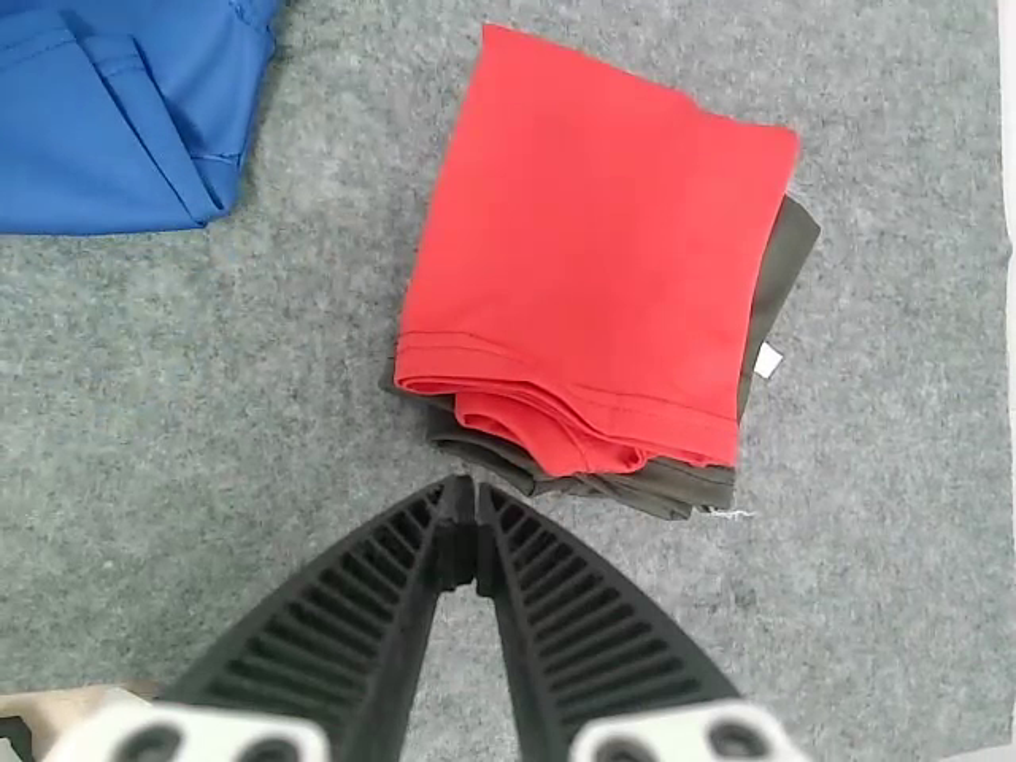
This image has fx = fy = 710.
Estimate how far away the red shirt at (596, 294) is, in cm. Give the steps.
Real size ≈ 18.6 cm
Edges: (532, 493), (664, 87)
Size in the image = √((664 - 532)² + (493 - 87)²) = 427 px
Depth = focal length · real size / size in the image = 710 · 18.6 / 427 = 30.9 cm
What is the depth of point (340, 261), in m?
0.292
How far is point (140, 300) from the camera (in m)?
0.265
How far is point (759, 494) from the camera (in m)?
0.367
